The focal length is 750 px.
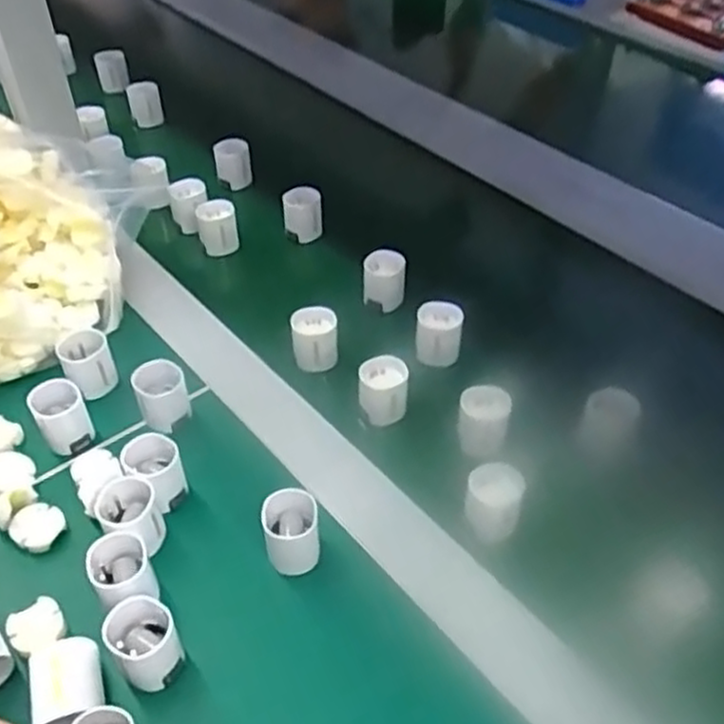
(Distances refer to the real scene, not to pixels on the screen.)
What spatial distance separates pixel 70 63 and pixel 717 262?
0.74 metres

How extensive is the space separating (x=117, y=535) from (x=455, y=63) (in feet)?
4.68

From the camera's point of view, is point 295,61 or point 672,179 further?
point 672,179

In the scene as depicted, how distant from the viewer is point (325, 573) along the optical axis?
40.4cm

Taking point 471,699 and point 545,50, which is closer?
point 471,699

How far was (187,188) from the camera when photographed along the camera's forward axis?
62.2 centimetres

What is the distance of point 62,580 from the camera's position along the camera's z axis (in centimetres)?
39.3

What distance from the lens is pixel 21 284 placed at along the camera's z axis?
51.3cm

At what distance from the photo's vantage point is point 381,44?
1.37m

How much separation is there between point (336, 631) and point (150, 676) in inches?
3.65

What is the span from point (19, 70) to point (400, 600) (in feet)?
3.63

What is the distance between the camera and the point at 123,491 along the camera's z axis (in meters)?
0.40

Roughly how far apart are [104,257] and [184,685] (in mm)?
310

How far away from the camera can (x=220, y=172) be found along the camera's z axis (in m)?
0.68

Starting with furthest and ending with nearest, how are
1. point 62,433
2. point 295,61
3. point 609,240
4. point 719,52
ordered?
point 295,61 > point 719,52 > point 609,240 > point 62,433

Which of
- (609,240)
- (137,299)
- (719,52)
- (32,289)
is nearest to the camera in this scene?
(32,289)

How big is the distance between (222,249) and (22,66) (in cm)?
77.1

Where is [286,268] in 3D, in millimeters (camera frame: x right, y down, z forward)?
(-65, -80, 648)

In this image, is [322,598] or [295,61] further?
[295,61]

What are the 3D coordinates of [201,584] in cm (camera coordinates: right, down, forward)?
(-8.6, 12.0, 40.5)

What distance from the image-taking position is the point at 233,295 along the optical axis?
655 mm

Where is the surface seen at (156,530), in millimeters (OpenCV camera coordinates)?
(-110, 90, 405)

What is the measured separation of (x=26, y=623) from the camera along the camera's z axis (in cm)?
37.1
